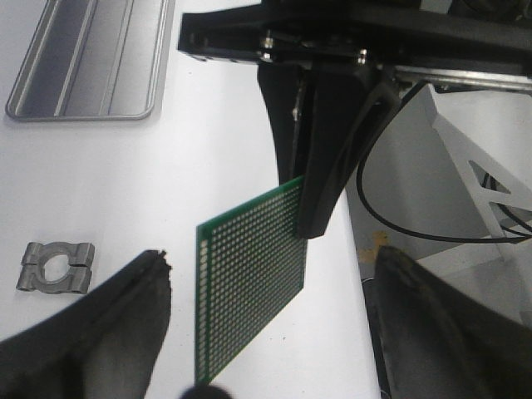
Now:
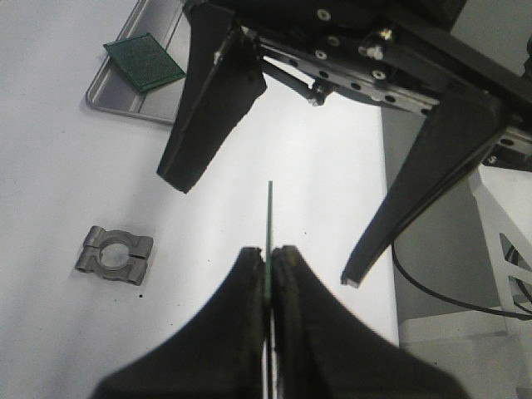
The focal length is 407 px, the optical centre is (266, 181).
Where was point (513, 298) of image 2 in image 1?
[499, 223]
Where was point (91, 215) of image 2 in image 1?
[29, 231]
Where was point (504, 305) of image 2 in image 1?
[492, 232]
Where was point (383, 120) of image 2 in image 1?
hidden
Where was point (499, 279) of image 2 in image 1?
[481, 207]
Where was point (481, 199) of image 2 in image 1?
[442, 129]
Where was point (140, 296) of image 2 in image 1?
hidden
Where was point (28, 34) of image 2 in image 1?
out of view
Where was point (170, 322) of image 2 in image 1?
hidden
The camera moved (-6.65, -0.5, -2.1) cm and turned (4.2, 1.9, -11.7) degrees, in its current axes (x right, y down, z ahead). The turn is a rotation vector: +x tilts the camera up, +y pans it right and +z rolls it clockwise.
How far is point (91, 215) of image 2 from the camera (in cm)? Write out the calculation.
Same point in image 1: (29, 231)
Lens distortion: small
Corrected for the turn = (29, 231) rotated by (-4.2, -1.9, 11.7) degrees = (0, 211)
Parallax in x = 0 - 91 = -91 px
Pixels from centre = 0 - 266 = -266 px
Depth = (focal length * move right - pixels from centre * move ahead) / parallax = (407 * (-6.65) - (-266) * (-2.1)) / (-91) = (-2706.55 - 558.6) / (-91) = -3265.15 / (-91) = 35.9 cm
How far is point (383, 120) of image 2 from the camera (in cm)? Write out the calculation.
Same point in image 1: hidden, so can't triangulate
Depth: about 49.1 cm
